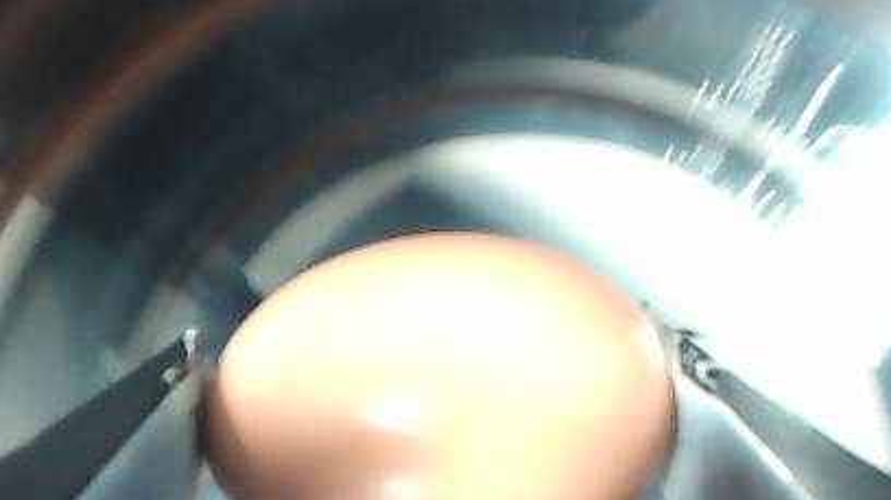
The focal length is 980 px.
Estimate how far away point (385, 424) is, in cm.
10.5
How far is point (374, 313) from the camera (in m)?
0.11
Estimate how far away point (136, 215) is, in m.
0.17
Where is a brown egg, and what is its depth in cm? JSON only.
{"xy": [442, 409], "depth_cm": 10.5}
